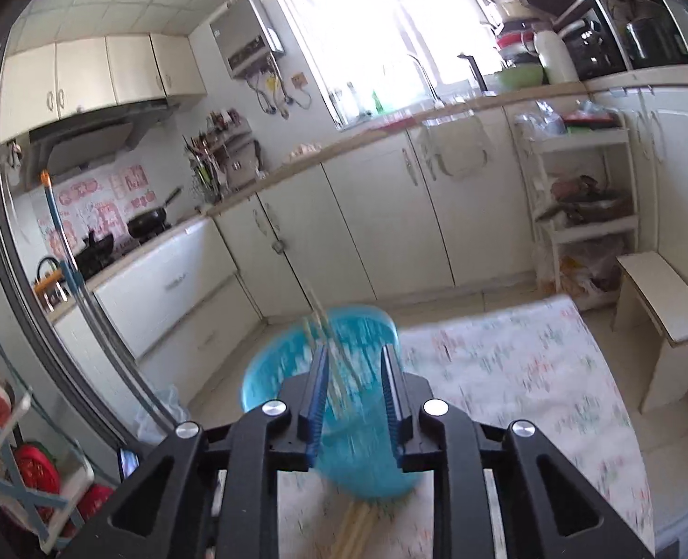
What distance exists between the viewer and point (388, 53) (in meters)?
1.232

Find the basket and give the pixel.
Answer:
[286,368]

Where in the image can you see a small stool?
(669, 317)

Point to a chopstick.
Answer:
(320, 311)

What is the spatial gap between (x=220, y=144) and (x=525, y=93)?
5.763 feet

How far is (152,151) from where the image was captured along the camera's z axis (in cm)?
161.1

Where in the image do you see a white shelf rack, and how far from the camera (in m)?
[595,229], 0.601 m

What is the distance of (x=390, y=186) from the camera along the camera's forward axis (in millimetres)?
1055

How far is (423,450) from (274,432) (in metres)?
0.041

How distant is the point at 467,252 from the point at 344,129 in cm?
100.8

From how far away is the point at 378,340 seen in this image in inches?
9.29

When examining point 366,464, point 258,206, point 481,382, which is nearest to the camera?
point 366,464

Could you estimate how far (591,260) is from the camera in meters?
0.704

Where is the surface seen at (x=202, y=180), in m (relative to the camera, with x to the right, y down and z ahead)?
(-1.010, -0.706, 1.781)

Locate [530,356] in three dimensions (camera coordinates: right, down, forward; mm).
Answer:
(229, 95, 291)

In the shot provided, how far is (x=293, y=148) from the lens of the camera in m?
1.652

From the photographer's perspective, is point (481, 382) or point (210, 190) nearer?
point (481, 382)

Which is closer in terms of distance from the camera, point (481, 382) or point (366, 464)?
point (366, 464)

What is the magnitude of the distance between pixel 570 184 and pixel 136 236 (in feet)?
6.648

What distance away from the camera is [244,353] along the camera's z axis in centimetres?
152.3

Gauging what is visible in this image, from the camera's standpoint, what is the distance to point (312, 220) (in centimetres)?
124.4
